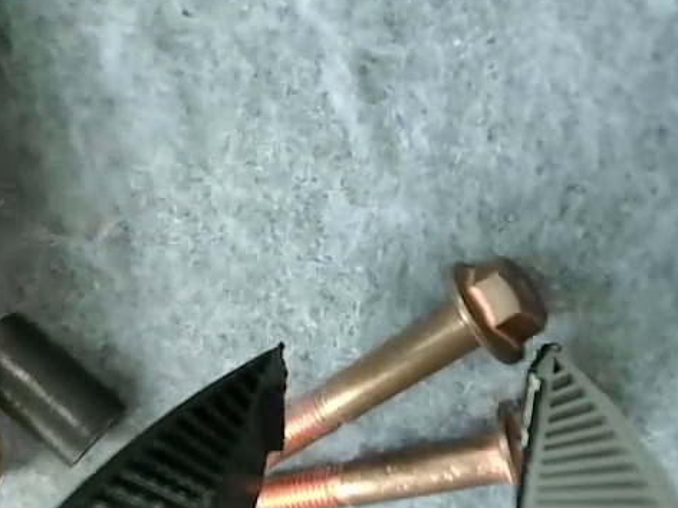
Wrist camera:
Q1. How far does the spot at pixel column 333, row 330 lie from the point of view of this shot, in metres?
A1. 0.136

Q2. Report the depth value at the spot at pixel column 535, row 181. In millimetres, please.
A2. 118

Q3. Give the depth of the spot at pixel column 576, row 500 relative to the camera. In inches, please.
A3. 3.4

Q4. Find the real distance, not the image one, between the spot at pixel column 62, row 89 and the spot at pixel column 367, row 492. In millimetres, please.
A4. 104

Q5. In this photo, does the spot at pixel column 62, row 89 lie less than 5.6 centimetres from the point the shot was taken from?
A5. no

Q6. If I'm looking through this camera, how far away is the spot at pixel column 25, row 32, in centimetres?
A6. 12.8

